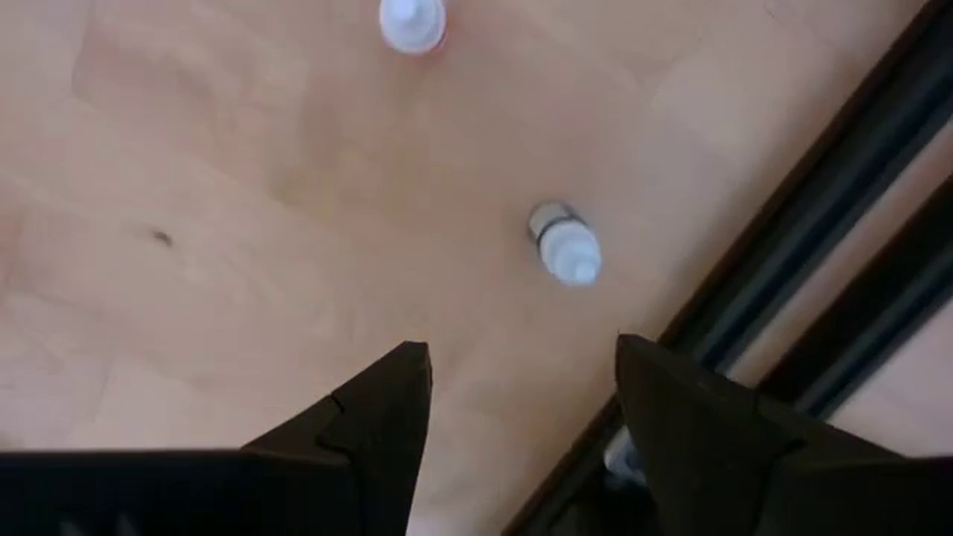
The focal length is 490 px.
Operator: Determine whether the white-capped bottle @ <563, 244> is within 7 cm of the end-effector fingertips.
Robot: yes
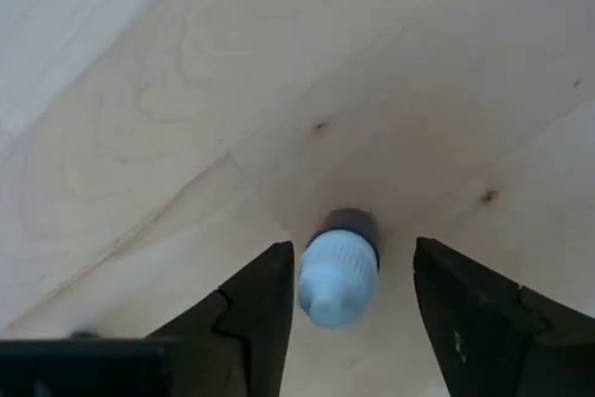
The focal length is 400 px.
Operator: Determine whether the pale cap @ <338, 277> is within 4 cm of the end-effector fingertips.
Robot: yes
